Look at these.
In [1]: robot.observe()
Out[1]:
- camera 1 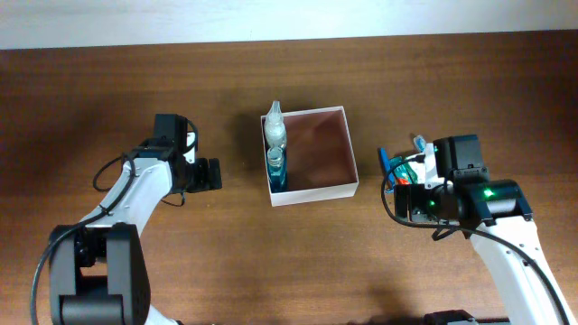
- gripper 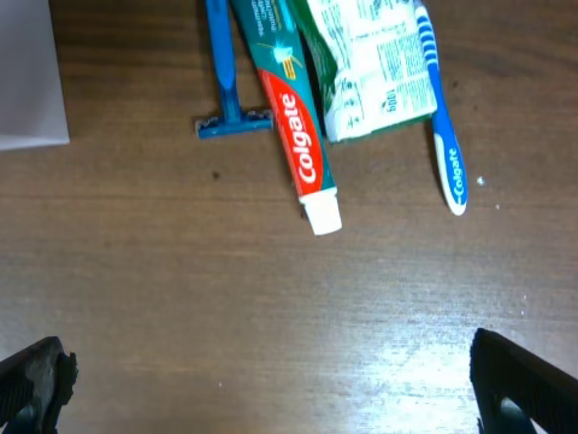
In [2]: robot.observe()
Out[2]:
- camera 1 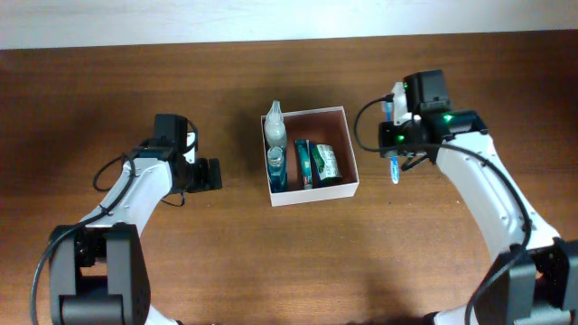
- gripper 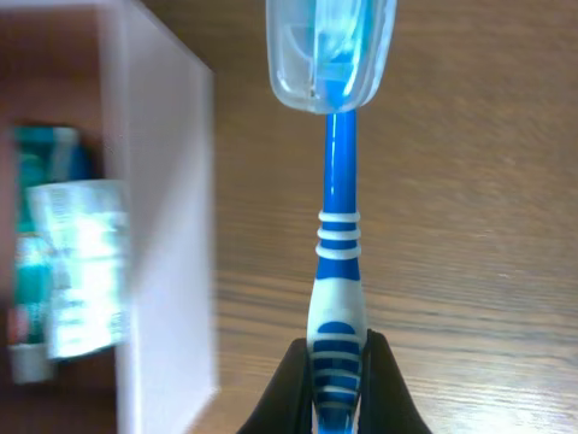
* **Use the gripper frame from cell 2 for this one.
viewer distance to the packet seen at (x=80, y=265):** 20.0 centimetres.
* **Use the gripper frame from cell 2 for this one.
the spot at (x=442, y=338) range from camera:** 21.3 centimetres.
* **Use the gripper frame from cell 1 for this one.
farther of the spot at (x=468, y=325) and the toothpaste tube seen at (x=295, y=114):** The spot at (x=468, y=325).
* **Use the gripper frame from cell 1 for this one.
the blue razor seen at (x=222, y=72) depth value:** 20.1 centimetres.
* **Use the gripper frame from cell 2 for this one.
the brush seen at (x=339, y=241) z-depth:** 8.7 centimetres.
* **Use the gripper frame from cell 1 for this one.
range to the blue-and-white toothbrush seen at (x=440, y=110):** 21.8 centimetres.
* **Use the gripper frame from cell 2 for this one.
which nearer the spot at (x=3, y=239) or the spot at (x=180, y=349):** The spot at (x=180, y=349).
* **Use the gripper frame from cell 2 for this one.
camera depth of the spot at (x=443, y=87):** 20.9 centimetres.
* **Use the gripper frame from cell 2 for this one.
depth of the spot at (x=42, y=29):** 17.5 centimetres.
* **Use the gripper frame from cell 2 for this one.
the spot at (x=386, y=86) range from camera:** 21.4 centimetres.
